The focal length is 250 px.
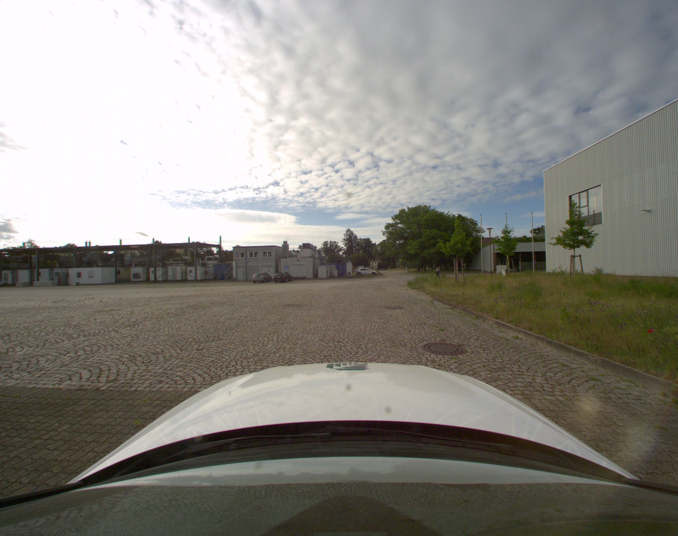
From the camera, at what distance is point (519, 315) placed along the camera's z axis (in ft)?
22.2

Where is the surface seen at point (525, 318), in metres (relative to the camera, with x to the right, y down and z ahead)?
(4.63, 1.30, 6.45)

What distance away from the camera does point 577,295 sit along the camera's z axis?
973cm

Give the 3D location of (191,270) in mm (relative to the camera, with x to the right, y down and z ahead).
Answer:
(-28351, 735, 47345)

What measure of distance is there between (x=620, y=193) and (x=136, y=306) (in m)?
40.7

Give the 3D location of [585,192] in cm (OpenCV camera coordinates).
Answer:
(2888, -871, 3027)

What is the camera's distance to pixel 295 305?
10.8 metres

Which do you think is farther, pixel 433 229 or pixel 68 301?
pixel 433 229

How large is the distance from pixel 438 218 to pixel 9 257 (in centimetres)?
9220

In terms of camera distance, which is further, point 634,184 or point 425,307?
point 634,184

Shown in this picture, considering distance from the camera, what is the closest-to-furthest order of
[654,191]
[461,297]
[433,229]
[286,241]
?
[461,297]
[654,191]
[286,241]
[433,229]

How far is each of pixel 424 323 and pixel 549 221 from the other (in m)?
39.0

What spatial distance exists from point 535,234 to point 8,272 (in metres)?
93.4

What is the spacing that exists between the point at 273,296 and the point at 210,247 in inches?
1645

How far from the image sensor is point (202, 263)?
165 ft

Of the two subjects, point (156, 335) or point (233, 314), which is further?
point (233, 314)

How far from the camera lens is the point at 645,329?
11.6ft

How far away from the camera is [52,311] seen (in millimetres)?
10992

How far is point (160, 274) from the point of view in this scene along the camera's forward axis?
47.9 m

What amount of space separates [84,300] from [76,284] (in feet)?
127

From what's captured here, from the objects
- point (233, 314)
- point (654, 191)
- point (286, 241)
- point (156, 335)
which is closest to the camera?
point (156, 335)

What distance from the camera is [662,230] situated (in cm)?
2171

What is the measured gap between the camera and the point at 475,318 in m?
7.58
